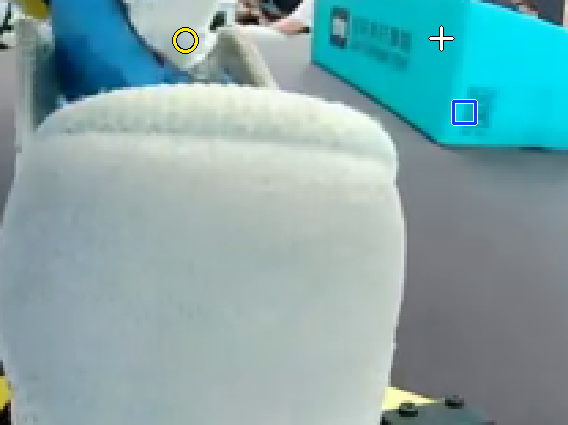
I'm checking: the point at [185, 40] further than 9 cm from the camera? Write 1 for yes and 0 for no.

1

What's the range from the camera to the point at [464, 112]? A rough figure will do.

39 cm

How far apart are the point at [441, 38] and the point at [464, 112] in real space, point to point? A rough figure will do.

7 cm

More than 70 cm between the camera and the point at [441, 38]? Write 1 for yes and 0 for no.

0

